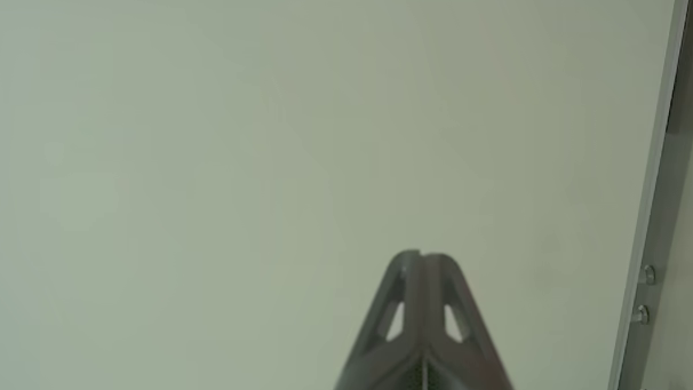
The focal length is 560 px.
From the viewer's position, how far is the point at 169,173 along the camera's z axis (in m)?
0.875

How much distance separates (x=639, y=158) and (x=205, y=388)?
84.8cm

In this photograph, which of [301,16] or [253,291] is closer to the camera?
[301,16]

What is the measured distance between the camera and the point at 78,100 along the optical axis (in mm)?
837

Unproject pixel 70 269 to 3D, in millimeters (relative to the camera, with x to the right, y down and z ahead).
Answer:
(-444, 122, 944)

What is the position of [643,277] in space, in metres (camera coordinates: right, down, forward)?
(0.546, 0.152, 0.971)

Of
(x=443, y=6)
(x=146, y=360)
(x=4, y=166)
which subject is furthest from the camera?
(x=146, y=360)

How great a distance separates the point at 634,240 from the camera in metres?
0.890

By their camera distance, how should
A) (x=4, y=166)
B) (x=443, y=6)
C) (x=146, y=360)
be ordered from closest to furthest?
1. (x=443, y=6)
2. (x=4, y=166)
3. (x=146, y=360)

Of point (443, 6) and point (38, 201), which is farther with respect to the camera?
point (38, 201)

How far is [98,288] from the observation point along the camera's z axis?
95.6 centimetres

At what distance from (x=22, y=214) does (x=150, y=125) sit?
0.259 meters

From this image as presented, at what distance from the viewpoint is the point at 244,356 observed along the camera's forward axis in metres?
1.003

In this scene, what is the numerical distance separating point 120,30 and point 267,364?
590 millimetres

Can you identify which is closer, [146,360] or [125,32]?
[125,32]

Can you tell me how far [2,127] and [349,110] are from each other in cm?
50.0

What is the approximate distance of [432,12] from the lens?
2.517 ft

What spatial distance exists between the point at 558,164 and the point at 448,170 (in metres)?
0.172

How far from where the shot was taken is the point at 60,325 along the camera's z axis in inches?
38.80

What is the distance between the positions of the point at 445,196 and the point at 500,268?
0.550ft

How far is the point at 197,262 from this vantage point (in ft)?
3.064

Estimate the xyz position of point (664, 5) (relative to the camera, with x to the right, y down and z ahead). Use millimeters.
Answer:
(441, -264, 741)

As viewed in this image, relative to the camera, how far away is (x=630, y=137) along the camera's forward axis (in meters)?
0.821
